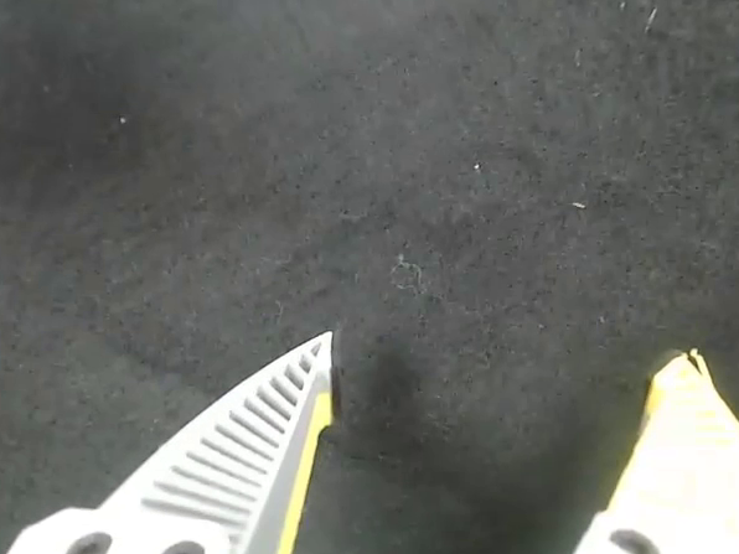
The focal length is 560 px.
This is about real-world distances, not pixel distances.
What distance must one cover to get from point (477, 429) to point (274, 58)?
4.21 inches

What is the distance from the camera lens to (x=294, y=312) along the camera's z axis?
143 mm

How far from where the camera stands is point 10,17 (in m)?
0.143

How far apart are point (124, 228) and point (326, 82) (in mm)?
63

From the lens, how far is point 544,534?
143 mm

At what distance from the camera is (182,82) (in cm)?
14.3

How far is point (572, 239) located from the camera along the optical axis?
143mm

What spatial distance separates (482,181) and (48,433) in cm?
12.6

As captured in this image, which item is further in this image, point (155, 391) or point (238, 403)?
point (155, 391)

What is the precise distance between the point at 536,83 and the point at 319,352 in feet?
0.287

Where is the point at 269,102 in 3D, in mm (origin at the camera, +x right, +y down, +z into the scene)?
(-25, -45, 143)

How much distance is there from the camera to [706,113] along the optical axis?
0.143 metres

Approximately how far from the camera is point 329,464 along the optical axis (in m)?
0.143

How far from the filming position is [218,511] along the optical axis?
81 mm

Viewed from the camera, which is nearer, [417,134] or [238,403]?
[238,403]

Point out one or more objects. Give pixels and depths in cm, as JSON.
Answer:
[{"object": "black table", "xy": [354, 160], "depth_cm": 14.3}]

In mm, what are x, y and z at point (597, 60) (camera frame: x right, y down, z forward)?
(58, -55, 144)
